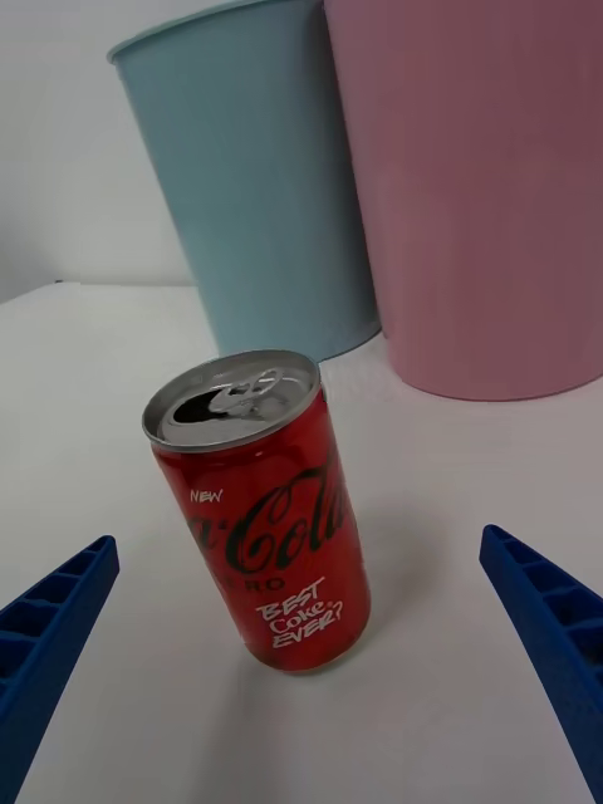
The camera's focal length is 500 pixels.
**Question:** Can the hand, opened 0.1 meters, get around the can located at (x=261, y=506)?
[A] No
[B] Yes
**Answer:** B

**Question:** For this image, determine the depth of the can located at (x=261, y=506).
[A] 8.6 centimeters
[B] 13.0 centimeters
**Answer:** B

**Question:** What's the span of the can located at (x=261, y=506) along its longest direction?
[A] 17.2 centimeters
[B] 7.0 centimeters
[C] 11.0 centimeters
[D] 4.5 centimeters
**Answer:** C

